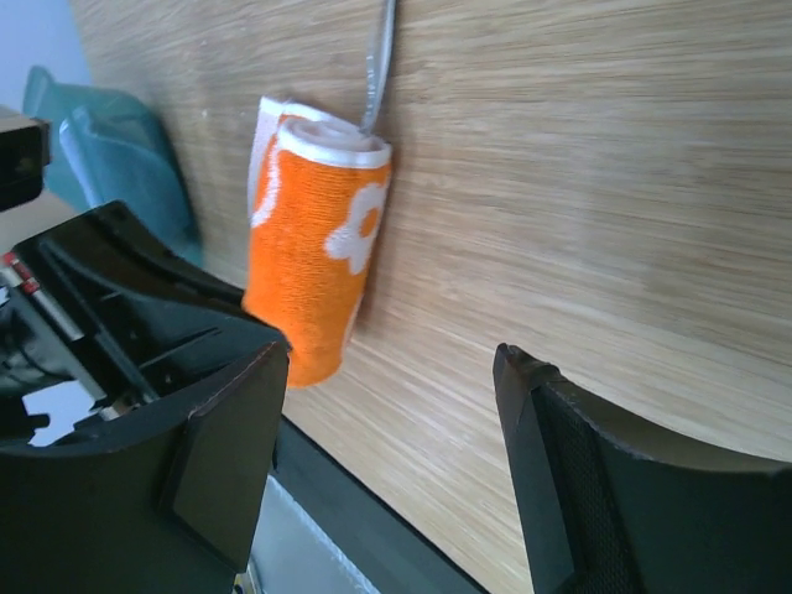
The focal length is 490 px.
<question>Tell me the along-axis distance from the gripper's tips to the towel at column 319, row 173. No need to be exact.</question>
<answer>82 mm</answer>
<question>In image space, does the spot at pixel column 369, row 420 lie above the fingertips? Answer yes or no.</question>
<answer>no</answer>
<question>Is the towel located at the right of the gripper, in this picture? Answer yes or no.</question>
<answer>no</answer>
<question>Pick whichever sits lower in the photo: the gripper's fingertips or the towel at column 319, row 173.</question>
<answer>the gripper's fingertips</answer>
